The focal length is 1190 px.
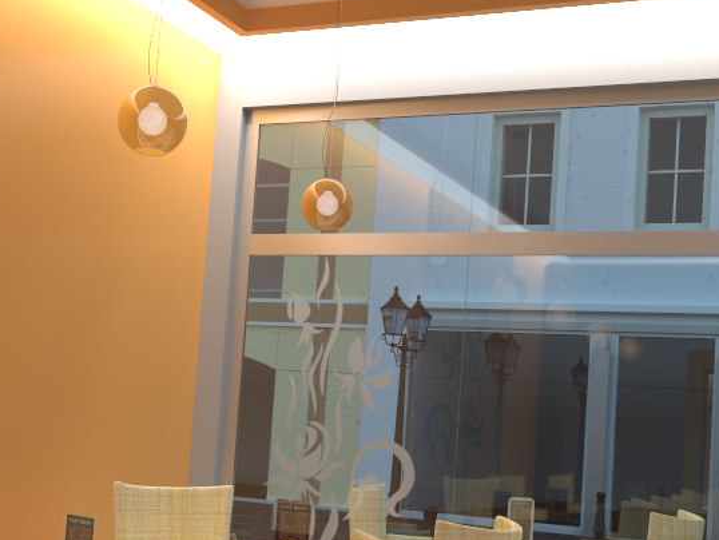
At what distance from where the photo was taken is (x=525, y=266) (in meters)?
7.23

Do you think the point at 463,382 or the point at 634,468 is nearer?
the point at 634,468

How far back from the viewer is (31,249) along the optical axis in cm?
638

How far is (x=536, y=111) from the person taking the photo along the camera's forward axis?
7.36m

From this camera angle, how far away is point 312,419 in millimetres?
7640

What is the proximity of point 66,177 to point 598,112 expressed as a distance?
3148 millimetres

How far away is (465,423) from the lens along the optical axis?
23.7ft

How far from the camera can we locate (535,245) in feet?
23.7

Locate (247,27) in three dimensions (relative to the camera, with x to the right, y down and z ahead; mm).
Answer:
(-715, -1545, 7657)

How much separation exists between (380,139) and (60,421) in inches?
108

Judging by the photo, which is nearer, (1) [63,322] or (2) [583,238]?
(1) [63,322]

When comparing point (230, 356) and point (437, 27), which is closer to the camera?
point (437, 27)

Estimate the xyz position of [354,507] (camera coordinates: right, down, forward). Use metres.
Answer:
(-0.03, 1.50, 7.43)

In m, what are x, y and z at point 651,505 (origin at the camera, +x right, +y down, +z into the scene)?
(1.66, 1.34, 6.72)

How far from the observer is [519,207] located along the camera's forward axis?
7.30 meters

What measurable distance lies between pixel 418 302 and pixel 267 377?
116cm

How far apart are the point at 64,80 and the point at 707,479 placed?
4226 mm

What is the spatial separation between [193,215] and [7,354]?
2033mm

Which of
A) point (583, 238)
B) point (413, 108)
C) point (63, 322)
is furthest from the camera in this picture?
point (413, 108)

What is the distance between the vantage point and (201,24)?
764 cm

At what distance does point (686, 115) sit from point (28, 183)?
3.75 metres

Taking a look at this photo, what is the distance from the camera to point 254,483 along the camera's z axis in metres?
7.73

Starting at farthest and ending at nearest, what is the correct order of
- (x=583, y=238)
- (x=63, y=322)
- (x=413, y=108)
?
(x=413, y=108) → (x=583, y=238) → (x=63, y=322)
